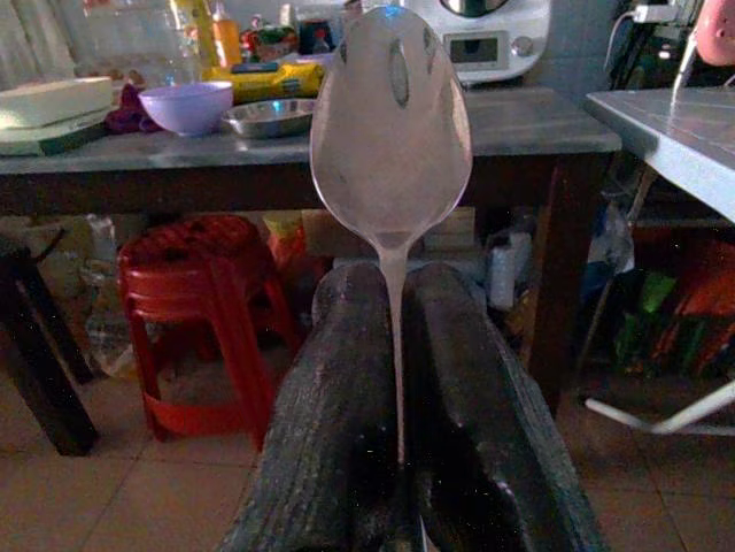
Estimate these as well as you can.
Input: So how far is the surface at (401, 167) from the spoon at (391, 139)?
Output: 0.3 in
Input: Between the spoon at (391, 139) and the surface at (155, 67), how much farther out is the latter?
Output: 41.2 in
Input: For my depth test, please say which of the surface at (401, 167) and the surface at (151, 161) is the farther object.
Output: the surface at (151, 161)
Input: So how far away from us is the surface at (682, 153) in this picture?
Output: 20.1 in
Input: Please report the distance between the lens and the surface at (404, 217).
Output: 4.5 in
Input: Determine whether the surface at (66, 25) or the surface at (427, 224) is closer to the camera.
Output: the surface at (427, 224)
